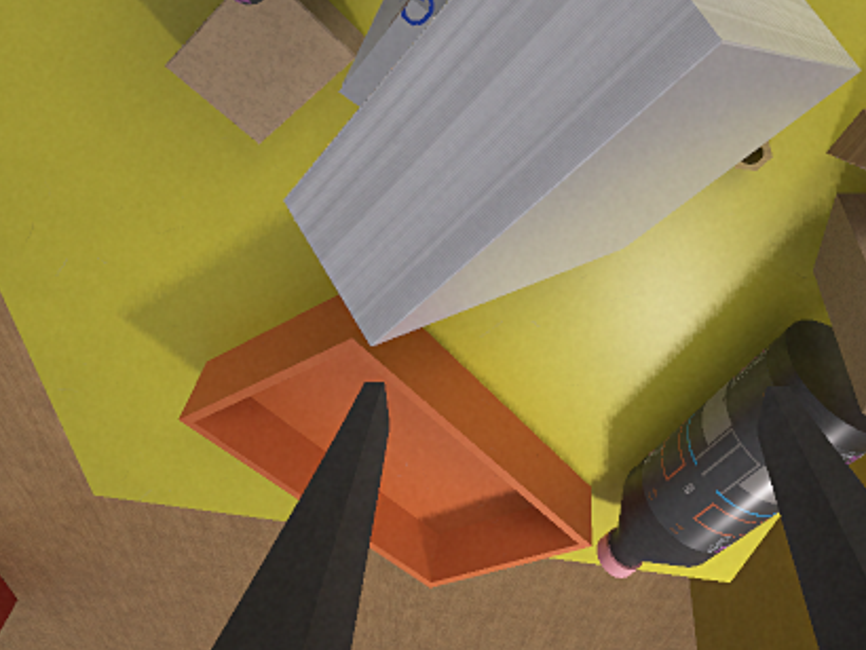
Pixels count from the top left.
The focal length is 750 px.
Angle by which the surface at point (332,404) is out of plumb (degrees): 90°
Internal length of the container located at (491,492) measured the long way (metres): 0.221m
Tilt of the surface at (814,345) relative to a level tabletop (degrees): 90°
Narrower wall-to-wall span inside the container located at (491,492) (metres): 0.125m
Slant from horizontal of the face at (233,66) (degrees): 0°
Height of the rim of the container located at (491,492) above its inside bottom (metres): 0.038m
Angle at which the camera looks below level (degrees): 42°
